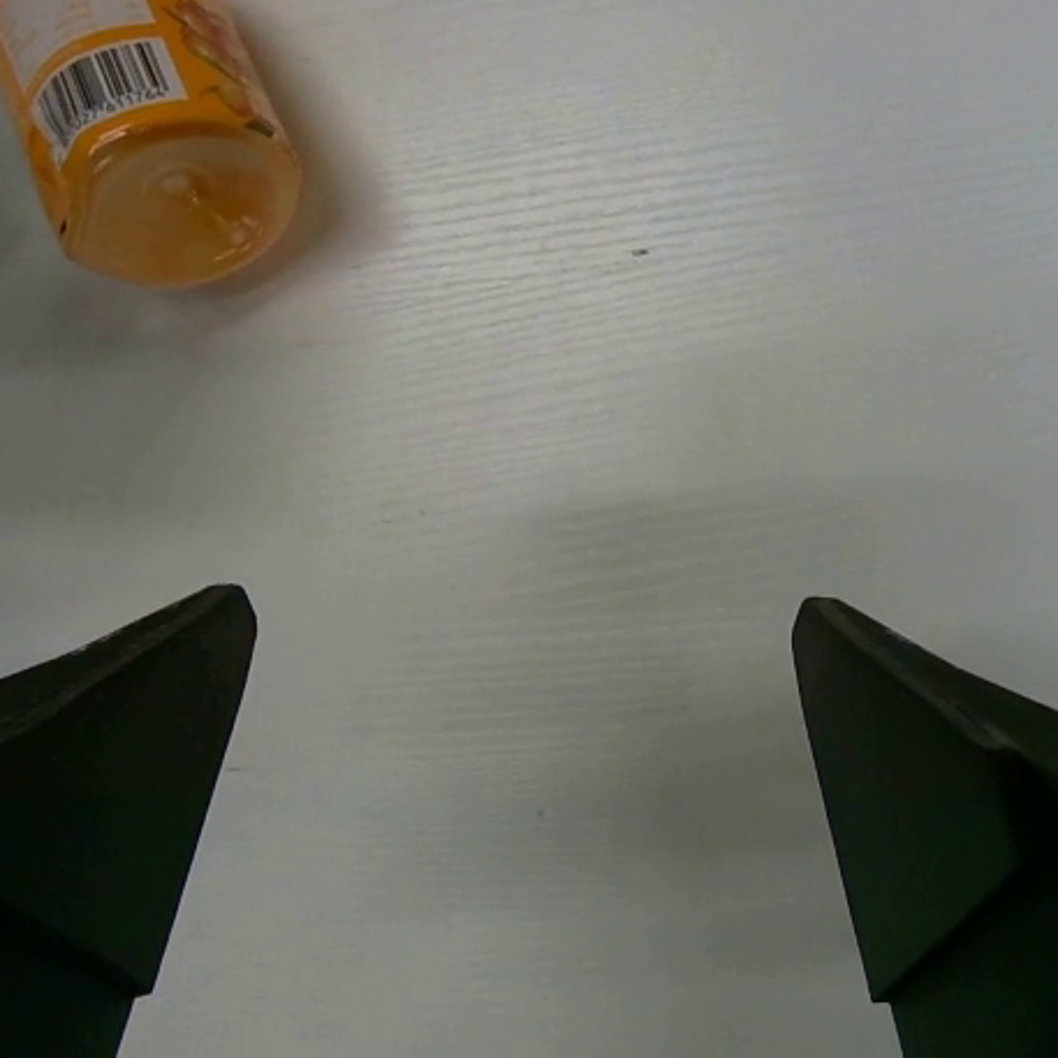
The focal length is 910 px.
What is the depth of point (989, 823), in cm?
8.3
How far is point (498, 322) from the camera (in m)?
0.27
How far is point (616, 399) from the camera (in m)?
0.27
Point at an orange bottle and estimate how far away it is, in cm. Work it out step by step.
Position in the image: (165, 165)
Edges: (25, 150), (244, 49)
Apparent size = √((244 − 25)² + (150 − 49)²) = 241 px
Actual size ≈ 6.1 cm
Depth = focal length × actual size / apparent size = 910 × 6.1 / 241 = 23.0 cm
